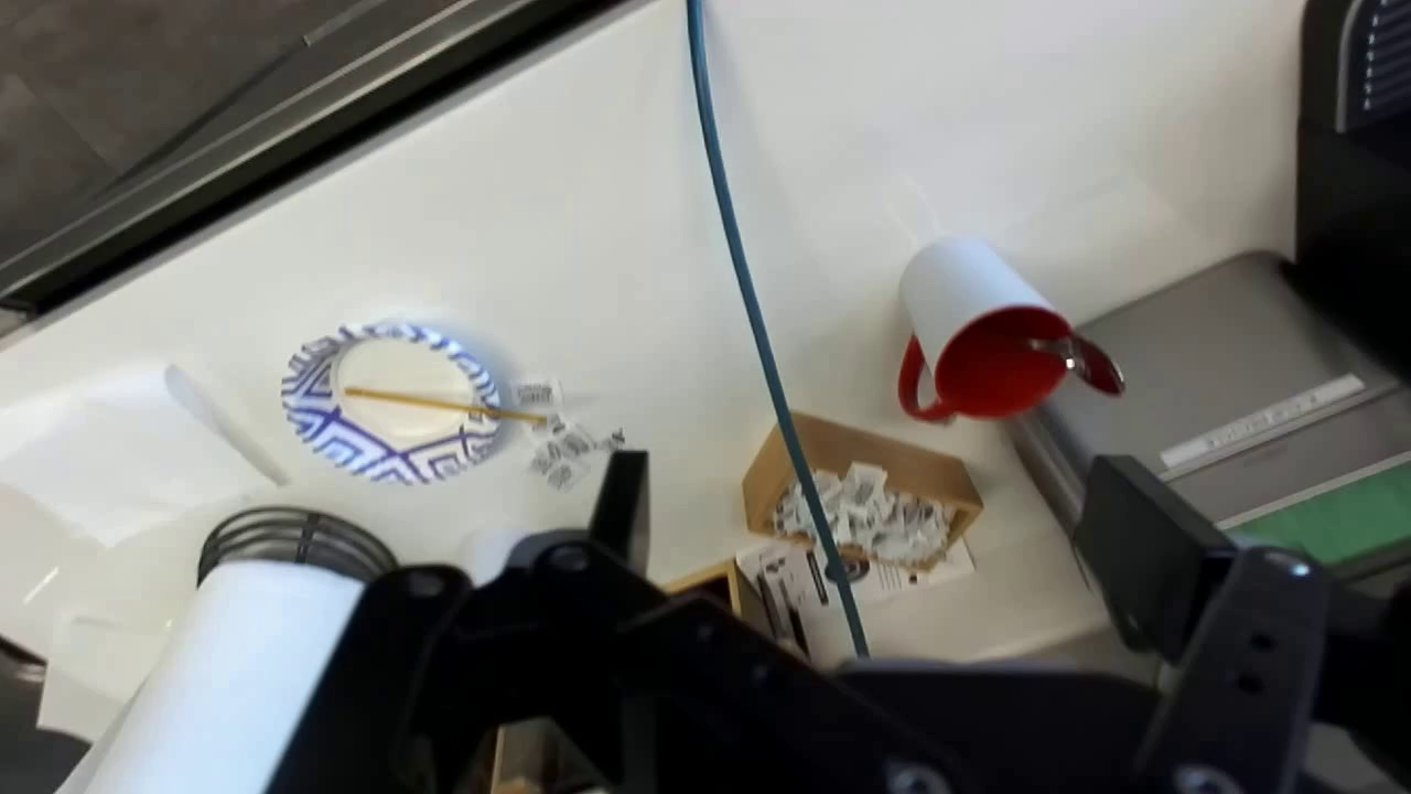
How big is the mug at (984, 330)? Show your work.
Actual span ≈ 9.9 cm
Opposite edges: (914, 328), (1070, 333)
Span in pixels = √((1070 - 914)² + (333 - 328)²) = 156 px
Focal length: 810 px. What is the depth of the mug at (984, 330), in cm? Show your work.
Distance = focal length · actual span / span in pixels = 810 · 9.9 / 156 = 51.4 cm
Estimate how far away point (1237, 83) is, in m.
0.525
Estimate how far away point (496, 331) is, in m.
0.596
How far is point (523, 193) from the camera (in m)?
0.533
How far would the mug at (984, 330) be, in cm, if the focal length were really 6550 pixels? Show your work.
Distance = focal length · actual span / span in pixels = 6550 · 9.9 / 156 = 415.7 cm
